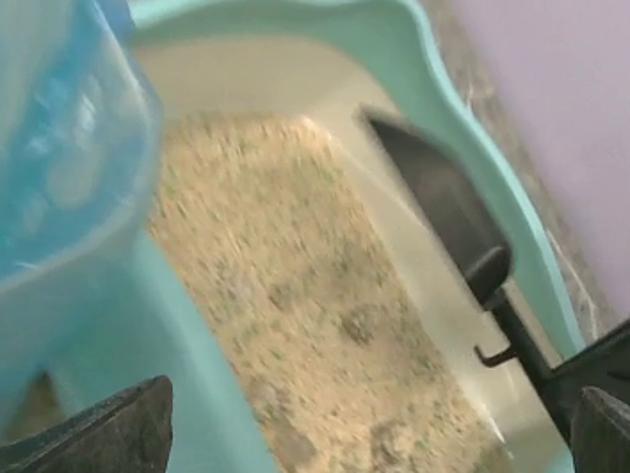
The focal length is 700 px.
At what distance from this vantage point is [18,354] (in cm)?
22.7

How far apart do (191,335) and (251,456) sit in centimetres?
5.9

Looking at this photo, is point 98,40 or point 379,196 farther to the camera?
point 379,196

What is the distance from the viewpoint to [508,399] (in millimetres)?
556

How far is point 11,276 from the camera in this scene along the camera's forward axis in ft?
0.57

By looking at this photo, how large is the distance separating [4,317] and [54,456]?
0.09 meters

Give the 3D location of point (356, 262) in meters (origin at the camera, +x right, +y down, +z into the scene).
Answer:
(0.035, 0.021, 0.571)

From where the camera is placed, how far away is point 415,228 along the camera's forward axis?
0.58m

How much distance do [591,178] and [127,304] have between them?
0.61 m

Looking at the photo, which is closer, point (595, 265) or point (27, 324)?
point (27, 324)

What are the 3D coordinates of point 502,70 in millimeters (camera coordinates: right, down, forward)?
(227, -200, 842)

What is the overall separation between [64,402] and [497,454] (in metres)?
0.36

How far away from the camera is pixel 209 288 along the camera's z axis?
497mm

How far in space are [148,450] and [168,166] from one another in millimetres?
397

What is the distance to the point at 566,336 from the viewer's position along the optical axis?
479 mm

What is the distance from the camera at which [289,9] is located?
1.537 ft

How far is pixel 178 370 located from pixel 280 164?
0.29 metres

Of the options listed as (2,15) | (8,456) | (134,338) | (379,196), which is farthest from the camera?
(379,196)

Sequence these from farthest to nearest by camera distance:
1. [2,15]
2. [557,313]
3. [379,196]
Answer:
[379,196]
[557,313]
[2,15]

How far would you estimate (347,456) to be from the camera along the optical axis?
0.48 metres

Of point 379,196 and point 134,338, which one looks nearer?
point 134,338

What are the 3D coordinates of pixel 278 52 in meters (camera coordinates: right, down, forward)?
(-0.025, -0.133, 0.533)

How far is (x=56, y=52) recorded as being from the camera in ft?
0.77
